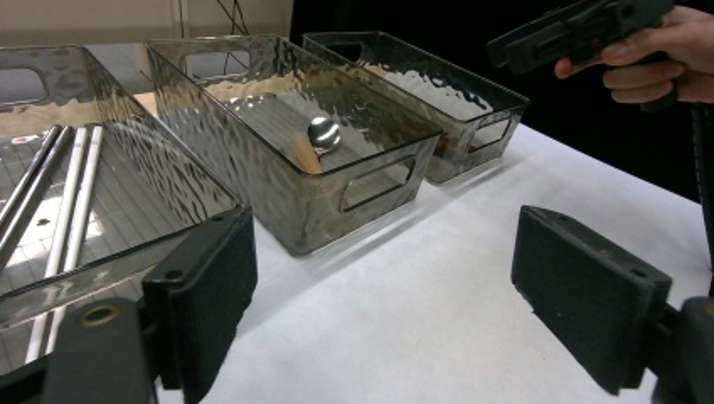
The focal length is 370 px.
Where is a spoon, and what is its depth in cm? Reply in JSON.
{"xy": [324, 130], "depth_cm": 37.6}
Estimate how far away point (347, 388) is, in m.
0.20
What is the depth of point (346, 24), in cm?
117.6
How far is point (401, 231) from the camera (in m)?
0.32
